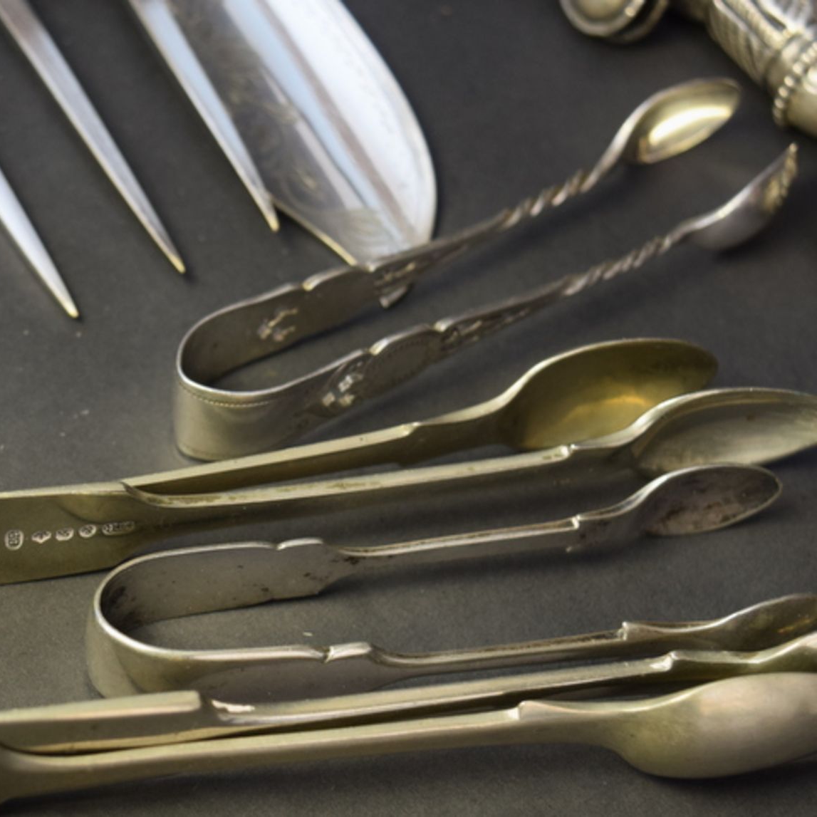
The longest measurement of the silver sugar tongs at (372,662) is around 9.6 centimeters.
Judging by eye, the spoon bowl at (598,392) is 27.8 centimeters from the camera.
